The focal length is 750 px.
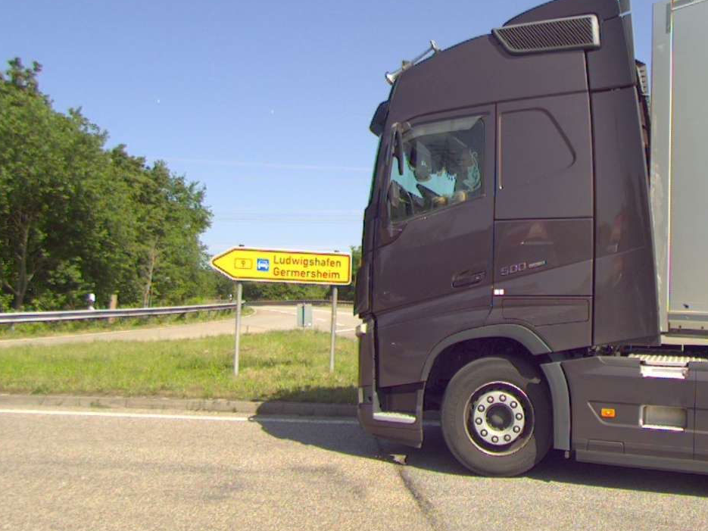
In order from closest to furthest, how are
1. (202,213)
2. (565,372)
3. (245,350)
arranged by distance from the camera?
(565,372) < (245,350) < (202,213)

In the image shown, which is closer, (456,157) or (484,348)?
(484,348)

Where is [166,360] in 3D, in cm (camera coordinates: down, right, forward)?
(159, -320, 1338)

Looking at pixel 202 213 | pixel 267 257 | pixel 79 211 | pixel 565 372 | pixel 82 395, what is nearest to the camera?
pixel 565 372

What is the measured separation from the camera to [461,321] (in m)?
6.25

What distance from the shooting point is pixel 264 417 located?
8.66m

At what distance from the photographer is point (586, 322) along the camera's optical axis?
5.80 meters

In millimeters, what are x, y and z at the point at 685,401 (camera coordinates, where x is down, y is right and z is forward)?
(1025, 2601, 5554)

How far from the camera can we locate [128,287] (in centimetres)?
6733

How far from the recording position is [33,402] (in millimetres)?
9649

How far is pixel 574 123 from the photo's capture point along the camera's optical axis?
5.96 metres

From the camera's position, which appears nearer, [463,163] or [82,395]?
[463,163]

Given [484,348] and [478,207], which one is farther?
[484,348]

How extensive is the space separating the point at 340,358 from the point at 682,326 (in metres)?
8.05

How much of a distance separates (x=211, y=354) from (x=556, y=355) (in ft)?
30.0

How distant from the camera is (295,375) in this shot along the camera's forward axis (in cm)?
1155

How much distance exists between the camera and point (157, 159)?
81365 mm

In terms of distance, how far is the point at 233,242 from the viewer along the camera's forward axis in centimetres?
1230

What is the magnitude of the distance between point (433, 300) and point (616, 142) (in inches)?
78.0

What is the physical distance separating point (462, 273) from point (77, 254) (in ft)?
102

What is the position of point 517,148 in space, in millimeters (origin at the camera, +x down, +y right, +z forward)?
(-953, 1389, 6214)

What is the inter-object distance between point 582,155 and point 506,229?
33.2 inches

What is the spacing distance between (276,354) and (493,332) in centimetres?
853
